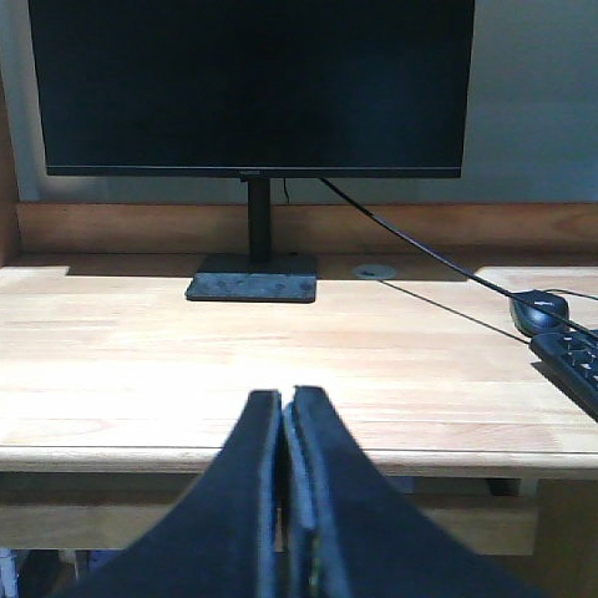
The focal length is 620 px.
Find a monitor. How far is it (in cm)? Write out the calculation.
Location: (251, 87)
Edges: (45, 150), (462, 150)
Apparent size = 462 − 45 = 417 px
True size ≈ 54.7 cm
Distance = focal length × true size ÷ apparent size = 620 × 54.7 ÷ 417 = 81.3 cm
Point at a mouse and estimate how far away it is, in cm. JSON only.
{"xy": [536, 315], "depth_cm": 70.3}
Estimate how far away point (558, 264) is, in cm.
93.4
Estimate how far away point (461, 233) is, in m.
0.985
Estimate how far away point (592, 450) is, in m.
0.508
